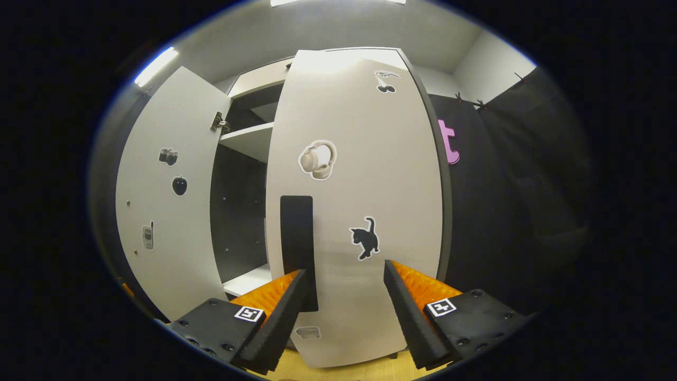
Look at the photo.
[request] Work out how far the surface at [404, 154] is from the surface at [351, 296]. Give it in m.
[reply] 0.250
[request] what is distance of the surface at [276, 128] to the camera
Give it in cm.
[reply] 24.1
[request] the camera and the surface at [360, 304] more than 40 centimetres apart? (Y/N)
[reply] N
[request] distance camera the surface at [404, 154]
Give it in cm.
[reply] 22.7
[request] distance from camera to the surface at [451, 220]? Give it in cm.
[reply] 21.2
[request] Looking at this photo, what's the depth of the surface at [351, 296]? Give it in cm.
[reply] 20.6
